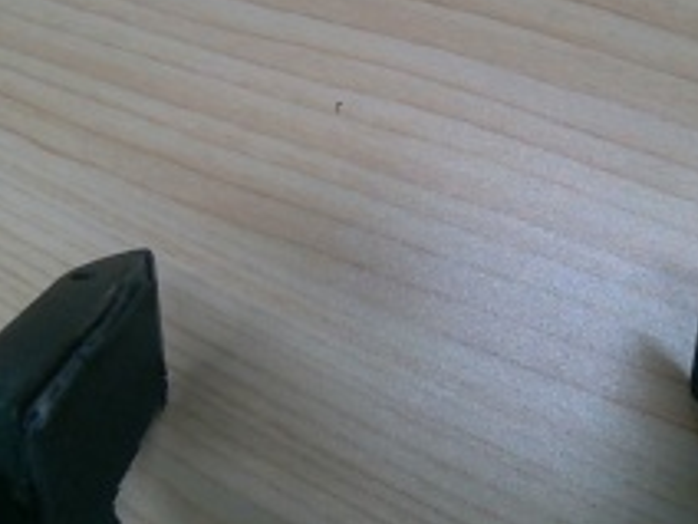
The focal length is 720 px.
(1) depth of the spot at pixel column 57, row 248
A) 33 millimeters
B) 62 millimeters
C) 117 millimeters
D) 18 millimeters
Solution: C)
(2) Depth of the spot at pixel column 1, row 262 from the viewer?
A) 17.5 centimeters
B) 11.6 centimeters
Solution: B)
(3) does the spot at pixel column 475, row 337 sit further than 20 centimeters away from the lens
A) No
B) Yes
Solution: A)
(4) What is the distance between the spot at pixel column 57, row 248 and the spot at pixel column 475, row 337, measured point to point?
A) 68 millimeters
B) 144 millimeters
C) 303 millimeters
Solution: A)
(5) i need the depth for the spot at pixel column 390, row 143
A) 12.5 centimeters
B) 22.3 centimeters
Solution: A)
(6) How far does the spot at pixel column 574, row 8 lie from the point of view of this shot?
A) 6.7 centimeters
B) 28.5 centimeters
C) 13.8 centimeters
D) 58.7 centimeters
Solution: C)
